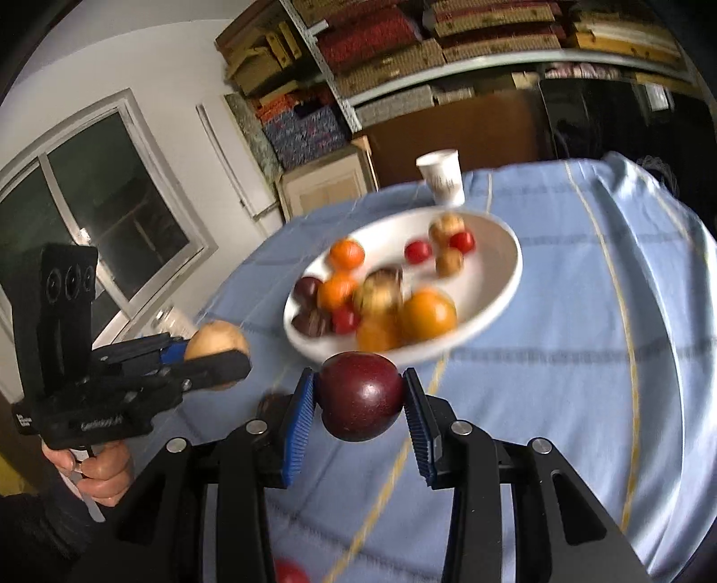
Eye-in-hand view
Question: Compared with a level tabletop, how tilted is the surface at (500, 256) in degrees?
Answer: 42

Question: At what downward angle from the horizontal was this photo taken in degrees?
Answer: 32

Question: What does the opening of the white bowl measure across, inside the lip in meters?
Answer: 0.243

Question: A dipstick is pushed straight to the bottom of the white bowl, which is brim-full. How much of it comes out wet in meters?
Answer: 0.036

